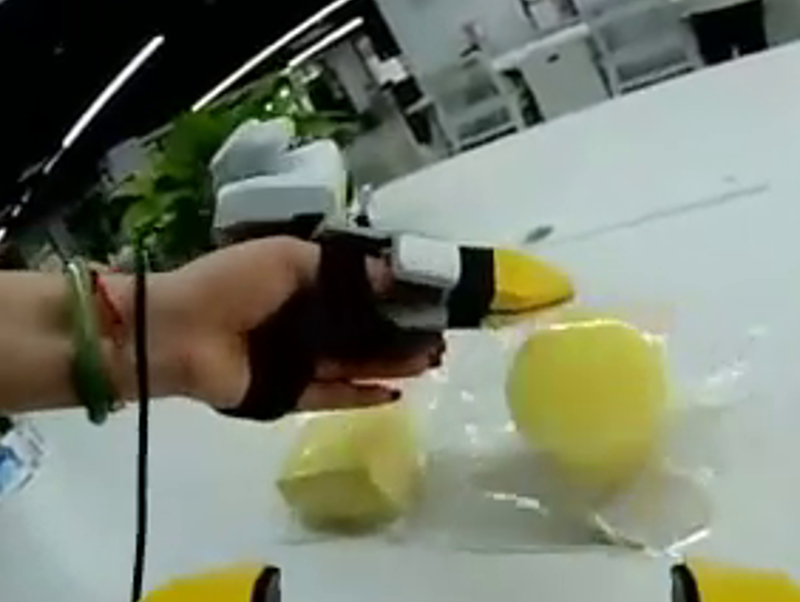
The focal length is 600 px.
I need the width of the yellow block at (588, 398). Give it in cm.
8.0 cm
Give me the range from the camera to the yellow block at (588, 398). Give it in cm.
28.7 cm
